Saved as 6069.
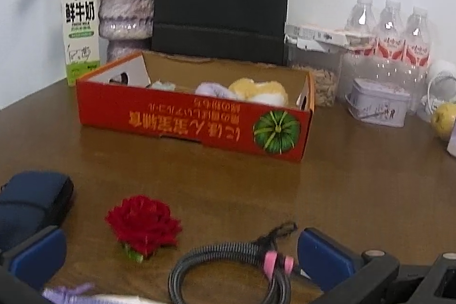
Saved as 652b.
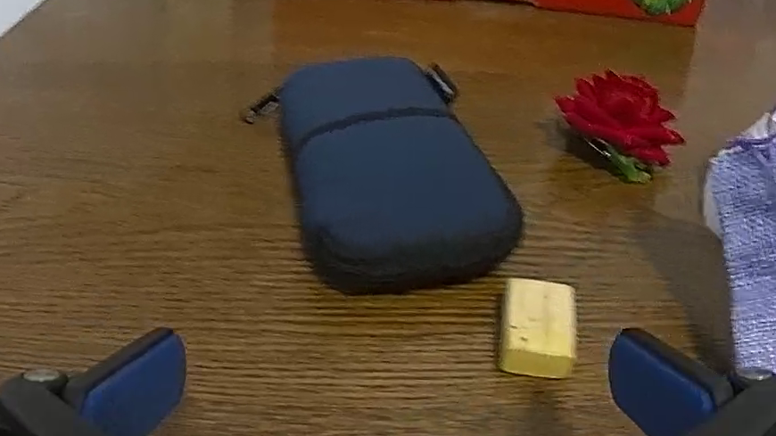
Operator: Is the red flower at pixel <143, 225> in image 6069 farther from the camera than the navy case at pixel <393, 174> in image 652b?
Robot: Yes
